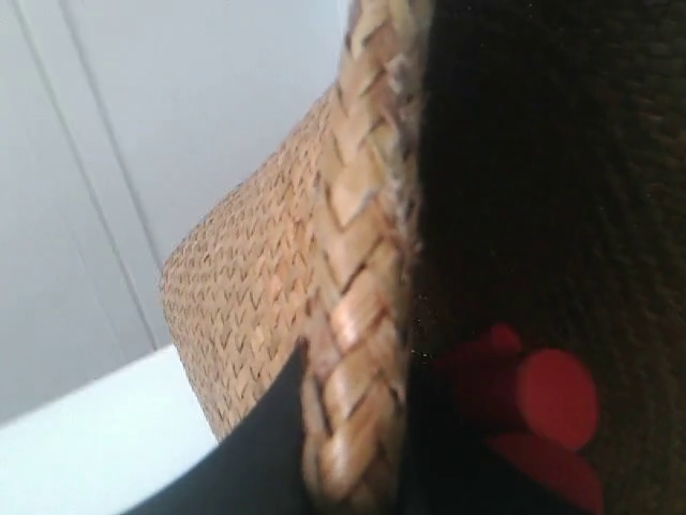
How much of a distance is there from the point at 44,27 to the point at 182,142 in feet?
0.663

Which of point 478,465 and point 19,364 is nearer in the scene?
point 478,465

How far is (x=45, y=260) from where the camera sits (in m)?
0.631

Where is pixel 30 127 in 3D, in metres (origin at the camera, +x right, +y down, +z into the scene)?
(-0.355, -0.122, 0.610)

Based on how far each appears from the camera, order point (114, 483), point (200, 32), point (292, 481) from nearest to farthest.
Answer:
point (292, 481)
point (114, 483)
point (200, 32)

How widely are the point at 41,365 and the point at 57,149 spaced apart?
0.265m

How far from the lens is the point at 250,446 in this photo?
0.244 feet

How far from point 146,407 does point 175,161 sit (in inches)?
12.59

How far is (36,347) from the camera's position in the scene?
650 mm

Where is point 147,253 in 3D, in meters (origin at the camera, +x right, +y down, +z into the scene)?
(-0.256, 0.026, 0.699)

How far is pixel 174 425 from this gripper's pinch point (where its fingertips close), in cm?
50.4

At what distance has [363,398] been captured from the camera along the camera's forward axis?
0.236 feet

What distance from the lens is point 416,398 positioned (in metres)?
0.087

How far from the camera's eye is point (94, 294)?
67.2 cm

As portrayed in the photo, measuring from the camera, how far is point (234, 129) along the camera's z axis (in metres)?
0.769

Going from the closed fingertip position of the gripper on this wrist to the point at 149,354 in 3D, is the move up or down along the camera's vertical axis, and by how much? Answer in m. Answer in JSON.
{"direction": "down", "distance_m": 0.123}

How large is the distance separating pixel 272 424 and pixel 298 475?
13 millimetres

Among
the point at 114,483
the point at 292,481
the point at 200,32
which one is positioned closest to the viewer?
the point at 292,481

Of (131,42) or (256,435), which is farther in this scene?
(131,42)

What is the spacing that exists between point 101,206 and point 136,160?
0.077 meters

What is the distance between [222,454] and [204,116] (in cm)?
71.9

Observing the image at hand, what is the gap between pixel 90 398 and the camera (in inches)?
24.09

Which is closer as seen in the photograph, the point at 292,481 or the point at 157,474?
the point at 292,481

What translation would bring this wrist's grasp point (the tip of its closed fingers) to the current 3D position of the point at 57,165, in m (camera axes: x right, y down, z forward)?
(-0.336, -0.112, 0.507)

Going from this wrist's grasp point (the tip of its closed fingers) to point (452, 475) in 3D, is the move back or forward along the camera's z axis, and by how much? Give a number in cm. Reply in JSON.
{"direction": "back", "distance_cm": 5.3}

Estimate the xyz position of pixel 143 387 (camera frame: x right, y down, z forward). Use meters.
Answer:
(-0.230, 0.179, 0.617)

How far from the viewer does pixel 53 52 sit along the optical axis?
0.631 meters
